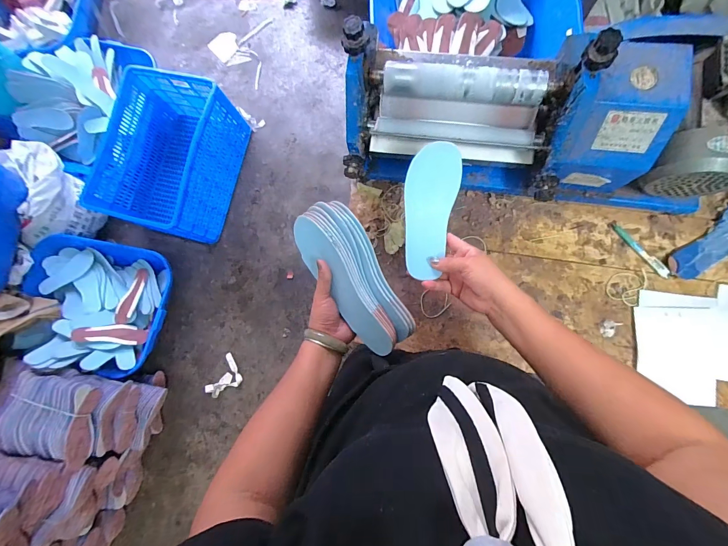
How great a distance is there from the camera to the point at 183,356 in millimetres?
1443

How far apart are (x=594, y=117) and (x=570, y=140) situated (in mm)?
41

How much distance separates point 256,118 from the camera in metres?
1.55

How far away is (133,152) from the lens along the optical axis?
142.7 centimetres

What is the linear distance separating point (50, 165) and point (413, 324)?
1.68 metres

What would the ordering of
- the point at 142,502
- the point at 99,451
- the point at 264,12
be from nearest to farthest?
the point at 99,451 → the point at 142,502 → the point at 264,12

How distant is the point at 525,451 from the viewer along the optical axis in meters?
0.18

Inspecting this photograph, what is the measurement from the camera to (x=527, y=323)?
408 mm

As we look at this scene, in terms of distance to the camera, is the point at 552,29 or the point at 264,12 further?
the point at 264,12

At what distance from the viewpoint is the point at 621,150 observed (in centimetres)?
52.5

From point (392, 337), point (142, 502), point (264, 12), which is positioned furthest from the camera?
point (264, 12)

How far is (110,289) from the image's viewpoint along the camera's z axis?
4.574 ft

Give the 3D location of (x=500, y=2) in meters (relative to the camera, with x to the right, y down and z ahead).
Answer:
(0.399, -0.791, 0.978)

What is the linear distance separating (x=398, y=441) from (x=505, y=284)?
295mm

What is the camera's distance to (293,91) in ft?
5.05

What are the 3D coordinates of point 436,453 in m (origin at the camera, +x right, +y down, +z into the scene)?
(0.041, 0.103, 0.191)

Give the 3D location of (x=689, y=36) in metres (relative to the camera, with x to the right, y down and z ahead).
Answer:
(0.502, -0.365, 0.516)

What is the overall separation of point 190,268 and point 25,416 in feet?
2.34

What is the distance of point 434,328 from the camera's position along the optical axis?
0.68m

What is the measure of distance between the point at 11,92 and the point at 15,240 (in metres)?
0.70

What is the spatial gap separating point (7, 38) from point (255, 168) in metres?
1.42

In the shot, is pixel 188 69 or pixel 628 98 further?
pixel 188 69

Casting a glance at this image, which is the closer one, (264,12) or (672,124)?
(672,124)
